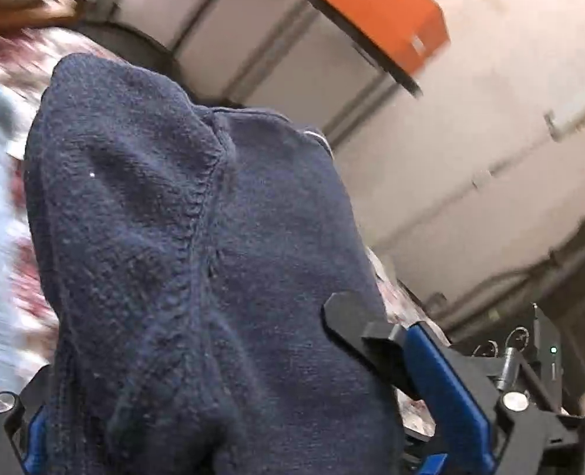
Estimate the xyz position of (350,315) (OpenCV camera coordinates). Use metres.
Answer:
(0.021, 0.027, 0.123)

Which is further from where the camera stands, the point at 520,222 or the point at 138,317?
the point at 520,222

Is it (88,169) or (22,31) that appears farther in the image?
(22,31)

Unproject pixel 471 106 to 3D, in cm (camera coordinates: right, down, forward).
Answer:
(51.9, -36.7, 89.8)

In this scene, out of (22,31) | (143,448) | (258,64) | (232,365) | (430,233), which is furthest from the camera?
(430,233)

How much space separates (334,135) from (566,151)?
75.7 centimetres

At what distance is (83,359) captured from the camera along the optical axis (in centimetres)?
7.2

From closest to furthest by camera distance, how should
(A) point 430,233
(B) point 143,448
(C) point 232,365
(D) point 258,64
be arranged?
(B) point 143,448, (C) point 232,365, (D) point 258,64, (A) point 430,233

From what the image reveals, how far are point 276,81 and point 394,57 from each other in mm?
533

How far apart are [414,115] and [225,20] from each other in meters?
0.60

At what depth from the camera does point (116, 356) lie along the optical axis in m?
0.07

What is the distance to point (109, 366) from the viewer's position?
74 millimetres

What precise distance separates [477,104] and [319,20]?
50.2cm

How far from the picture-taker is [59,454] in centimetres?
6.1

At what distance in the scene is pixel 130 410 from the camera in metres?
0.07

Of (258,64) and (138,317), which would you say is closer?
(138,317)

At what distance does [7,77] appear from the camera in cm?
30.8

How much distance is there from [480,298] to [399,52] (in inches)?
35.84

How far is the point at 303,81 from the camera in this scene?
0.96 m

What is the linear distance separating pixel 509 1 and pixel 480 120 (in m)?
0.38

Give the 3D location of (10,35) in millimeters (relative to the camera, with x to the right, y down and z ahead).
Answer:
(-387, -284, 329)

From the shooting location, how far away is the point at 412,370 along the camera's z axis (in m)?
0.11

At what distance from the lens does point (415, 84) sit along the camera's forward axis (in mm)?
659
